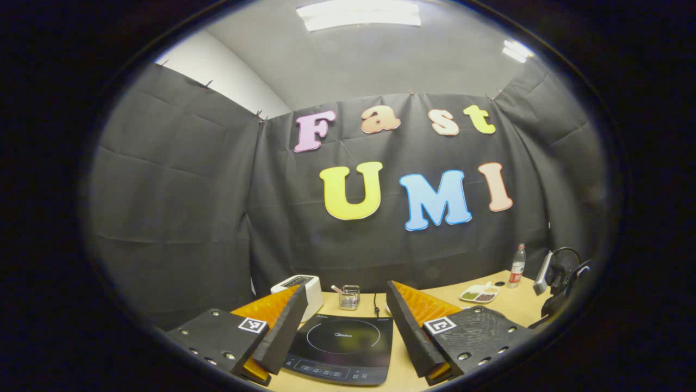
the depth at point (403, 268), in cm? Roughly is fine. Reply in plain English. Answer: The camera is separated from point (403, 268) by 78 cm.
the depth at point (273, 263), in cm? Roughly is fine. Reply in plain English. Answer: The camera is separated from point (273, 263) by 88 cm.
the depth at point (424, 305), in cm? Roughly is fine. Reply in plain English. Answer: The camera is separated from point (424, 305) by 9 cm.
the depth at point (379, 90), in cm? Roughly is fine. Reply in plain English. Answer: The camera is separated from point (379, 90) by 207 cm.
